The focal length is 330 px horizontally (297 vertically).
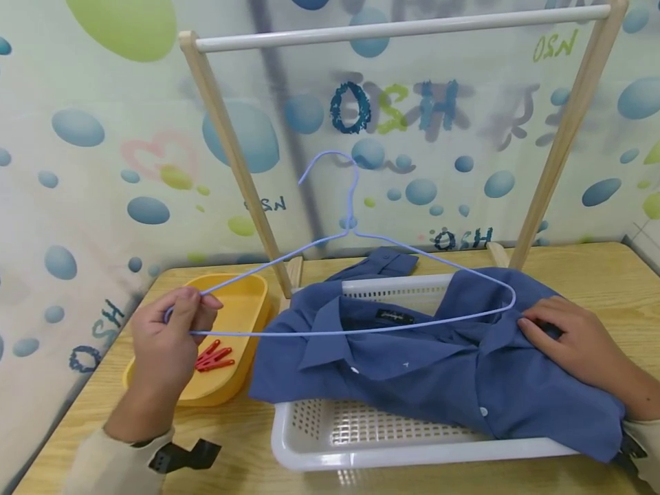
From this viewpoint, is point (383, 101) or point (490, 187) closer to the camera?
point (383, 101)

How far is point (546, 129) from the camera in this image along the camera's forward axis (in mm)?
508

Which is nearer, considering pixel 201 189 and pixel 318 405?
pixel 318 405

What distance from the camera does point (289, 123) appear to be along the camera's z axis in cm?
50.6

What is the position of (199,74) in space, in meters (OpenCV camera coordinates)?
(-0.132, -0.197, 0.354)

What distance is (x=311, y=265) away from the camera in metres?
0.706

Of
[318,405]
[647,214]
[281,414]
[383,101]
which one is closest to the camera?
[281,414]

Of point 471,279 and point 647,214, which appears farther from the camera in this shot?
point 647,214

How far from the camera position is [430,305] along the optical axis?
499 mm

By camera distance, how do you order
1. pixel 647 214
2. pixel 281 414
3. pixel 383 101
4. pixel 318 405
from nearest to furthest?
pixel 281 414
pixel 318 405
pixel 383 101
pixel 647 214

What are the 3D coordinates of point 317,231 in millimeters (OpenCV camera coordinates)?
(-25, -36, 663)

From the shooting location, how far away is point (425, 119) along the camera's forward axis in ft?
1.692

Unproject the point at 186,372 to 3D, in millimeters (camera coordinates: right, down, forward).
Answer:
(-142, 139, 348)

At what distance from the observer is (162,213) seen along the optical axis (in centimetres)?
66.2

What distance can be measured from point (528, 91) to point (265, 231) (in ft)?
1.545

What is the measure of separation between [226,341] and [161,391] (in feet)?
0.807

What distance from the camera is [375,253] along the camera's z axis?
687 millimetres

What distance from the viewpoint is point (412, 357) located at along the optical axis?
37.4cm

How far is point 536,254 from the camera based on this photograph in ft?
2.180

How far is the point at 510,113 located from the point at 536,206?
17.0 centimetres

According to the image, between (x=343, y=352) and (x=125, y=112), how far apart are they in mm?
507

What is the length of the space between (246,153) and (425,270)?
406 millimetres

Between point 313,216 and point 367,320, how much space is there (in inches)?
10.11
